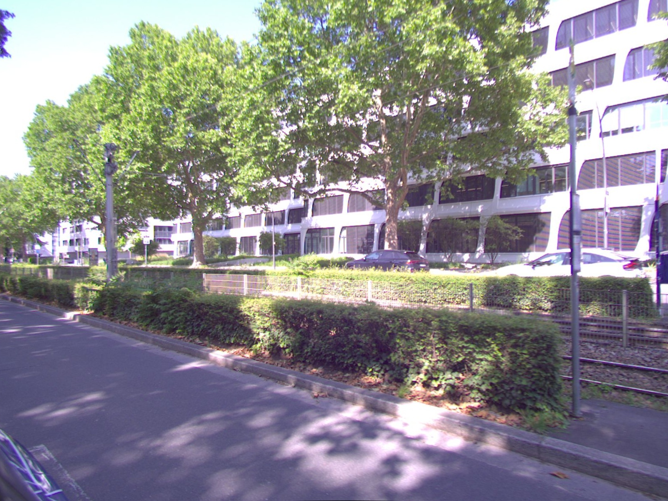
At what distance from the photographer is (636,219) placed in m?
27.6

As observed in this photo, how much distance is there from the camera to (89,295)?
37.6 ft

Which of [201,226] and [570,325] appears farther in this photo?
[201,226]

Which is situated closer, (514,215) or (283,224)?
(514,215)

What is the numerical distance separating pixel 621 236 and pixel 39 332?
32714mm

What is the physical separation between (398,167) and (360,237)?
20.8 meters

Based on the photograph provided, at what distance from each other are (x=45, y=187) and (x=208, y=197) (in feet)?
96.7

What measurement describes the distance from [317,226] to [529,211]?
79.6 feet

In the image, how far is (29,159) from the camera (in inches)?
2250

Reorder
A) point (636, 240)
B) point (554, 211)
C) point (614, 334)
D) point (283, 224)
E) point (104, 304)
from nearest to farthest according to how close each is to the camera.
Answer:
point (614, 334), point (104, 304), point (636, 240), point (554, 211), point (283, 224)

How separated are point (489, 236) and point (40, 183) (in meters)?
56.9

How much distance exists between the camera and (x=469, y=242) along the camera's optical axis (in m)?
36.2

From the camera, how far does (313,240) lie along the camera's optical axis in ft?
166

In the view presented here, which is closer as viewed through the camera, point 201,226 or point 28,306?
point 28,306

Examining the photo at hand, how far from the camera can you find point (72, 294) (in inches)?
492

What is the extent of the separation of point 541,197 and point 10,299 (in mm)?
33002

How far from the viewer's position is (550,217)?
103 feet

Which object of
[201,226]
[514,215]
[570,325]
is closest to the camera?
[570,325]

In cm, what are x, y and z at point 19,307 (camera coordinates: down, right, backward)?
(194, -1098, -1505)

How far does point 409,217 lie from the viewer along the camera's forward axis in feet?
132

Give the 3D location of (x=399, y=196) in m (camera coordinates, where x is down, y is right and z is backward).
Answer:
(-3.71, 4.59, -28.99)

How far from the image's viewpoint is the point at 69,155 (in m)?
54.6

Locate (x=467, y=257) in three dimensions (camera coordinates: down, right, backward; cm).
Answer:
(62, 1177, -3616)
